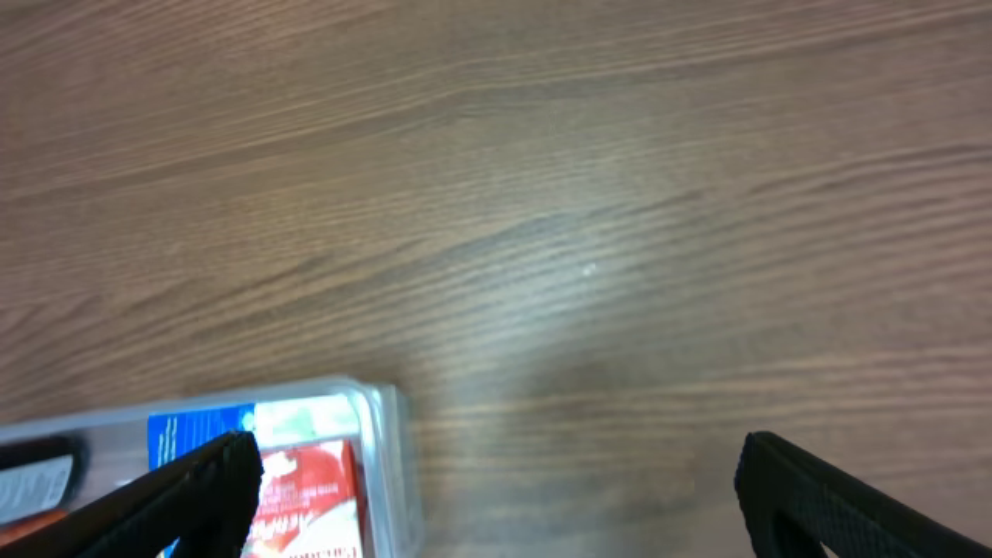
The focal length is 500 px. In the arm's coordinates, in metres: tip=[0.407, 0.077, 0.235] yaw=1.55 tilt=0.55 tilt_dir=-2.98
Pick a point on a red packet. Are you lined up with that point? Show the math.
Red packet: at (304, 526)
Where the gripper would land: (531, 369)
Offset right in the image ≈ -0.120 m
Offset up in the image ≈ -0.083 m
Image right, in the arm's axes = (cos(yaw), sin(yaw)) = (cos(1.55), sin(1.55)) = (0.021, 1.000)
Image up, in the arm's axes = (-sin(yaw), cos(yaw)) = (-1.000, 0.021)
Move = offset right * image right + offset up * image up = -0.120 * (0.021, 1.000) + (-0.083) * (-1.000, 0.021) = (0.080, -0.122) m
Goal = tip + move = (0.407, 0.077) + (0.080, -0.122) = (0.487, -0.045) m
Length of the move = sqrt(0.080^2 + (-0.122)^2) = 0.146 m
Lined up (within 0.02 m)? 0.146 >= 0.02, so no
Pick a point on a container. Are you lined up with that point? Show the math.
Container: at (112, 431)
Where the gripper would land: (531, 369)
Offset right in the image ≈ -0.311 m
Offset up in the image ≈ -0.052 m
Image right, in the arm's axes = (cos(yaw), sin(yaw)) = (cos(1.55), sin(1.55)) = (0.021, 1.000)
Image up, in the arm's axes = (-sin(yaw), cos(yaw)) = (-1.000, 0.021)
Move = offset right * image right + offset up * image up = -0.311 * (0.021, 1.000) + (-0.052) * (-1.000, 0.021) = (0.045, -0.312) m
Goal = tip + move = (0.407, 0.077) + (0.045, -0.312) = (0.452, -0.235) m
Length of the move = sqrt(0.045^2 + (-0.312)^2) = 0.315 m
Lined up (within 0.02 m)? 0.315 >= 0.02, so no
